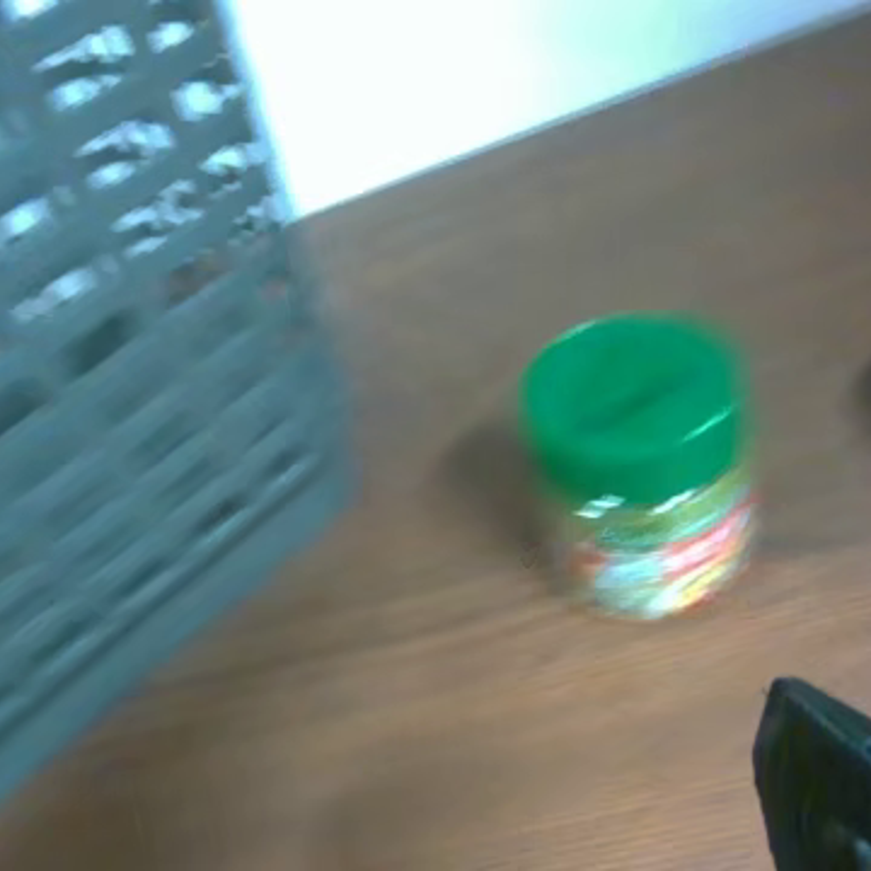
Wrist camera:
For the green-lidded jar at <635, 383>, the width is 60 mm.
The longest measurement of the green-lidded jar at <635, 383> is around 104 mm.
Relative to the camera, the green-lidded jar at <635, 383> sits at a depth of 239 mm.
